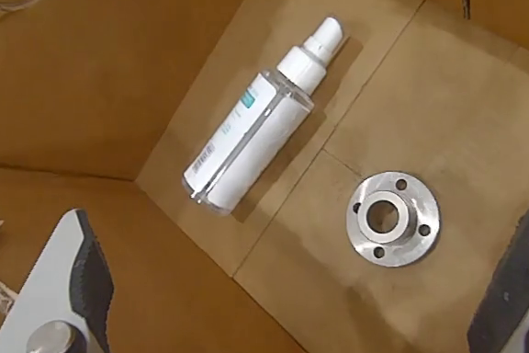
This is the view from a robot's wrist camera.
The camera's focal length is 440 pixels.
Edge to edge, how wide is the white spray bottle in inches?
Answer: 1.5
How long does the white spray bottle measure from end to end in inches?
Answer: 5.4
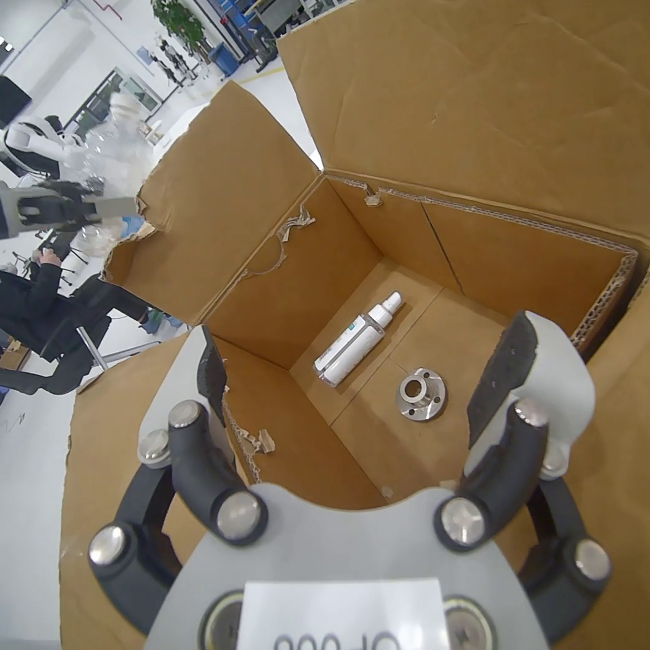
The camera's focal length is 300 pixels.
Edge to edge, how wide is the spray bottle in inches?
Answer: 1.5
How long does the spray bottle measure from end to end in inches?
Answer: 5.4
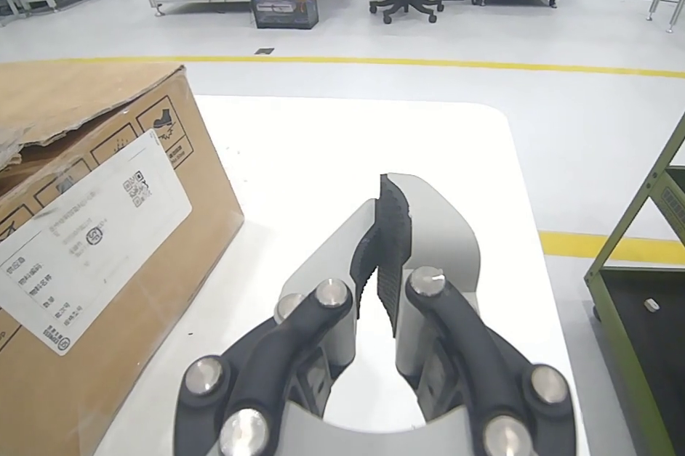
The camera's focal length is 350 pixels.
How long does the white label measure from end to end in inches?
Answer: 5.0
